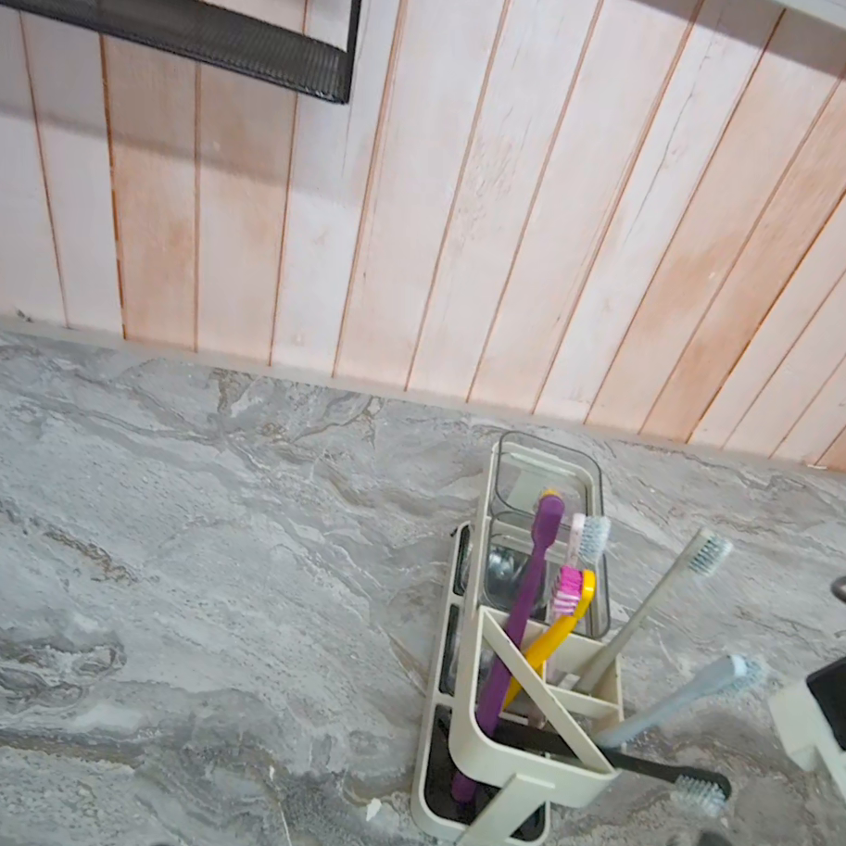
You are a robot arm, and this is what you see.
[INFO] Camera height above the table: 14 in
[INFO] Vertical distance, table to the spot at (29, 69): 7 in
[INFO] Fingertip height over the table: 11 in
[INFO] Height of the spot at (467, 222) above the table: 6 in
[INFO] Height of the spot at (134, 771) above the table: 0 in
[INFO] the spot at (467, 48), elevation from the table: 11 in
